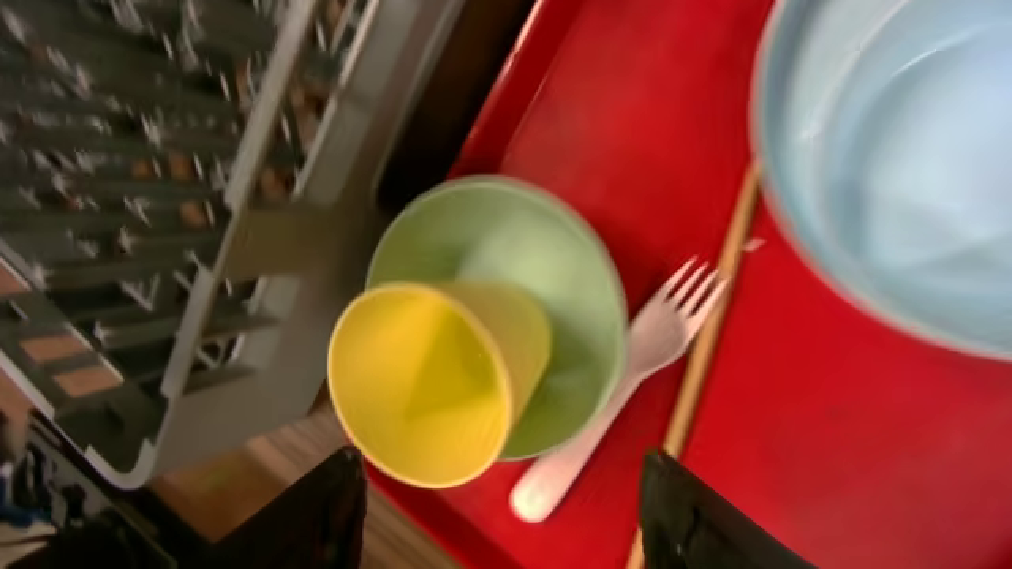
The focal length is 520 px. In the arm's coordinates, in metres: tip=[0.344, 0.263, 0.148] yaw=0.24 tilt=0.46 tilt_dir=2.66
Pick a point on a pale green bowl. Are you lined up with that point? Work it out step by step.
Pale green bowl: pixel (486, 229)
Going straight down, the gripper lands at: (605, 333)
Error right in the image ≈ -0.056 m
Error up in the image ≈ 0.040 m
Image right, in the arm's axes = (cos(yaw), sin(yaw)) = (cos(0.24), sin(0.24)) = (0.971, 0.238)
Image up, in the arm's axes = (-sin(yaw), cos(yaw)) = (-0.238, 0.971)
Move = error right × image right + error up × image up = -0.056 × (0.971, 0.238) + 0.040 × (-0.238, 0.971) = (-0.064, 0.026) m
Goal = tip + move = (0.344, 0.263) + (-0.064, 0.026) = (0.280, 0.289) m
Length of the move = √((-0.064)² + 0.026²) = 0.069 m
Lined up (within 0.02 m)? 0.069 ≥ 0.02, so no
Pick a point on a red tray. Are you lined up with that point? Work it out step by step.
Red tray: pixel (851, 432)
Going straight down, the gripper lands at: (605, 333)
Error right in the image ≈ 0.097 m
Error up in the image ≈ -0.042 m
Image right, in the arm's axes = (cos(yaw), sin(yaw)) = (cos(0.24), sin(0.24)) = (0.971, 0.238)
Image up, in the arm's axes = (-sin(yaw), cos(yaw)) = (-0.238, 0.971)
Move = error right × image right + error up × image up = 0.097 × (0.971, 0.238) + (-0.042) × (-0.238, 0.971) = (0.104, -0.018) m
Goal = tip + move = (0.344, 0.263) + (0.104, -0.018) = (0.448, 0.245) m
Length of the move = √(0.104² + (-0.018)²) = 0.106 m
Lined up (within 0.02 m)? 0.106 ≥ 0.02, so no
